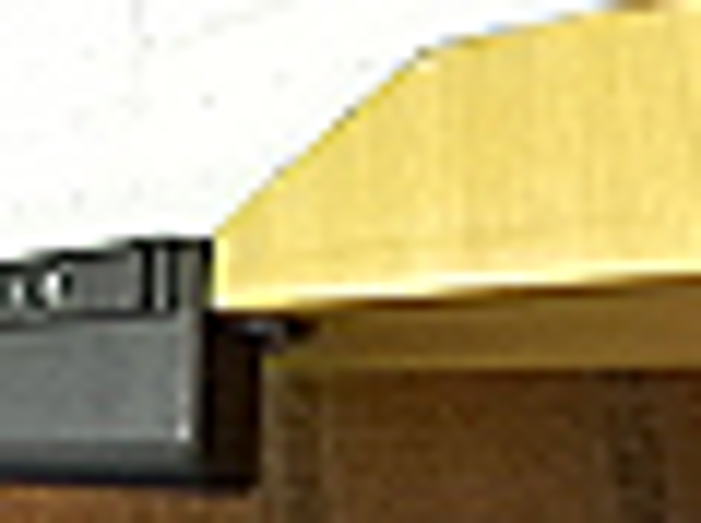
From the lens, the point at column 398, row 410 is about 111.8 centimetres away.
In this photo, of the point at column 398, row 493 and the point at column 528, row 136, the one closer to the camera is the point at column 528, row 136.
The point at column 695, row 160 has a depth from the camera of 26.2 centimetres.
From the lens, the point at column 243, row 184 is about 32.8 centimetres away.
